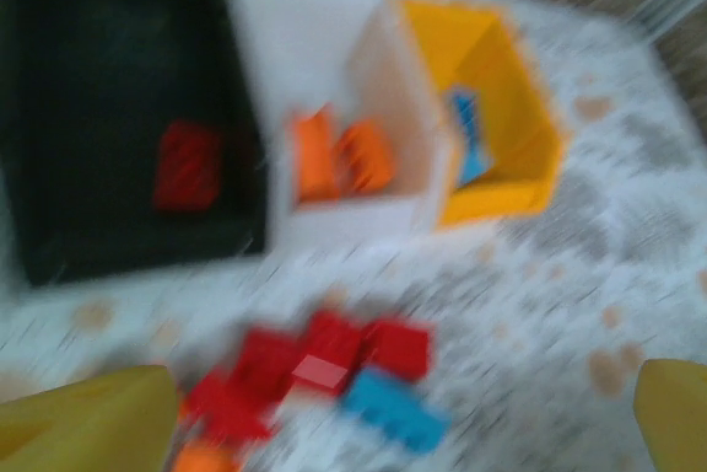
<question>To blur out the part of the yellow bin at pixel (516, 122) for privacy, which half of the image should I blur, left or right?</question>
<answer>Right.</answer>
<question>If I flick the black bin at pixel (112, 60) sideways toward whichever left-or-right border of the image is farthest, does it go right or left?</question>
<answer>Right.</answer>
